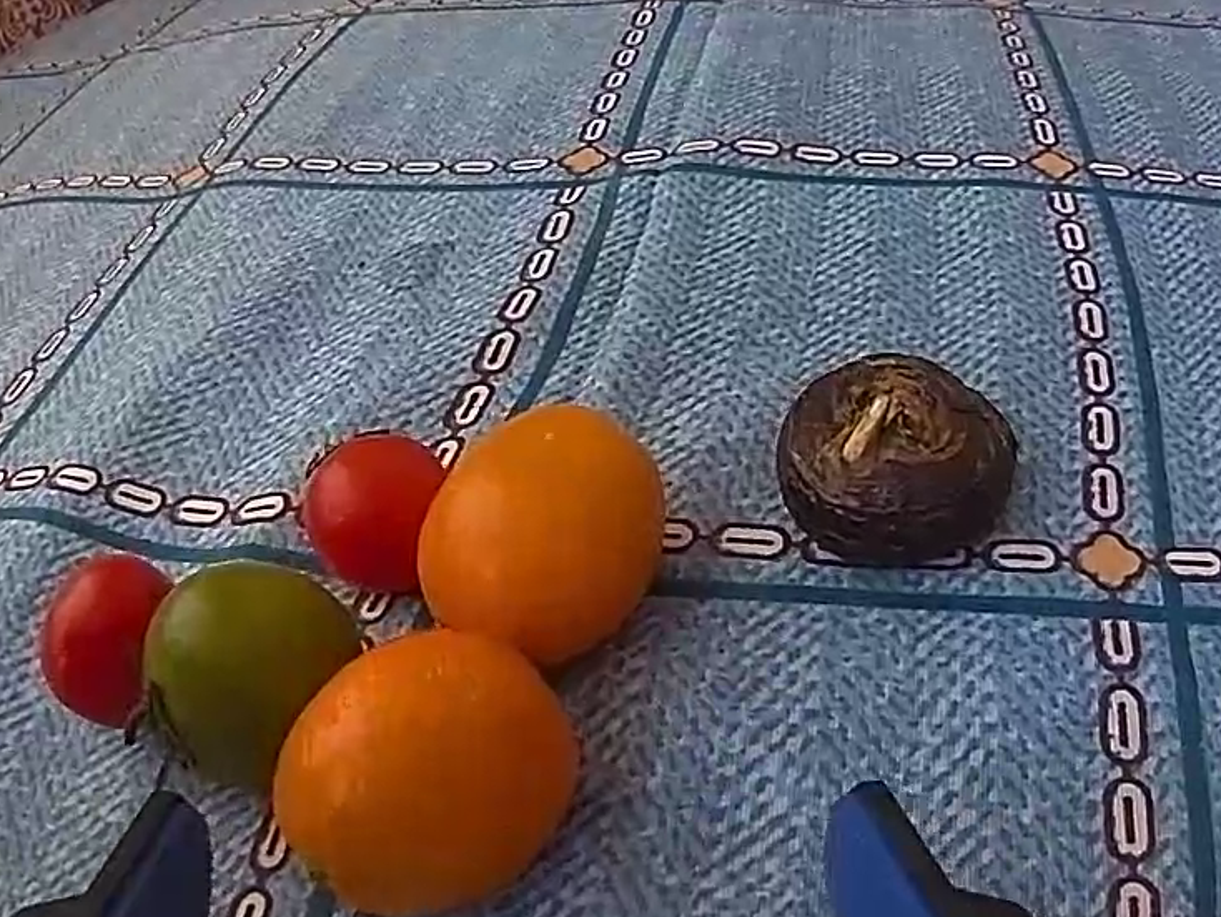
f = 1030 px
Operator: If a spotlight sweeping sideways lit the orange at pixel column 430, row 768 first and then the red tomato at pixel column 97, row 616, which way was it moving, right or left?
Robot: left
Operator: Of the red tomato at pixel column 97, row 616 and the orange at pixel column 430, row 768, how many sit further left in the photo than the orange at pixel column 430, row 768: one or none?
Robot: one
